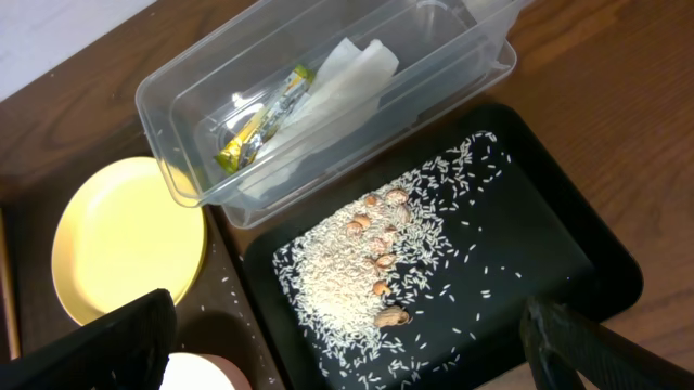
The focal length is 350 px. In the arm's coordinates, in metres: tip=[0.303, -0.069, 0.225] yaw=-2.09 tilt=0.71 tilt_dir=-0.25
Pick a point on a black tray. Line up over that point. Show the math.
Black tray: at (545, 238)
Going straight down, the gripper lands at: (402, 296)
Error right in the image ~ 0.123 m
Error up in the image ~ 0.049 m
Image right, in the arm's axes = (cos(yaw), sin(yaw)) = (cos(-2.09), sin(-2.09)) = (-0.496, -0.868)
Image up, in the arm's axes = (-sin(yaw), cos(yaw)) = (0.868, -0.496)
Move = error right * image right + error up * image up = 0.123 * (-0.496, -0.868) + 0.049 * (0.868, -0.496) = (-0.018, -0.131) m
Target = tip + move = (0.303, -0.069) + (-0.018, -0.131) = (0.285, -0.200) m
Length of the move = sqrt((-0.018)**2 + (-0.131)**2) = 0.132 m
Lined up before the move (within 0.02 m)? 0.132 >= 0.02, so no
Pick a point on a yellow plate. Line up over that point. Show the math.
Yellow plate: at (128, 244)
Going straight down, the gripper lands at: (402, 296)
Error right in the image ~ -0.295 m
Error up in the image ~ 0.050 m
Image right, in the arm's axes = (cos(yaw), sin(yaw)) = (cos(-2.09), sin(-2.09)) = (-0.496, -0.868)
Image up, in the arm's axes = (-sin(yaw), cos(yaw)) = (0.868, -0.496)
Move = error right * image right + error up * image up = -0.295 * (-0.496, -0.868) + 0.050 * (0.868, -0.496) = (0.190, 0.231) m
Target = tip + move = (0.303, -0.069) + (0.190, 0.231) = (0.493, 0.162) m
Length of the move = sqrt(0.190**2 + 0.231**2) = 0.299 m
Lined up before the move (within 0.02 m)? 0.299 >= 0.02, so no
